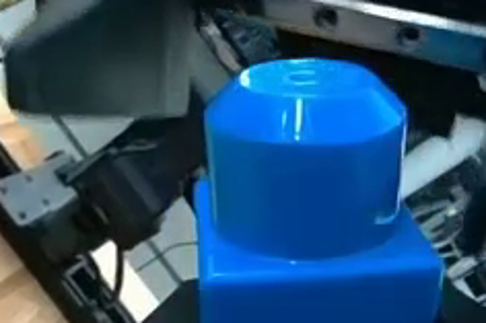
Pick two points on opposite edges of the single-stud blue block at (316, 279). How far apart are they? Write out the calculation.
True size: about 2.9 cm
Edges: (199, 284), (442, 274)
Size in pixels = sqrt((442 - 199)^2 + (284 - 274)^2) = 243 px
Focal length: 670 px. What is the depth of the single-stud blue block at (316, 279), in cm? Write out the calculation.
Distance from the camera = focal length * true size / size in pixels = 670 * 2.9 / 243 = 8.0 cm
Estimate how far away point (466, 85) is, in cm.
15.6
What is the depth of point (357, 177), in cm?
7.7
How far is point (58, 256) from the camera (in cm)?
64.6
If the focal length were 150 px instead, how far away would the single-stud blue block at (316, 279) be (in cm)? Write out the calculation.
Distance from the camera = focal length * true size / size in pixels = 150 * 2.9 / 243 = 1.8 cm
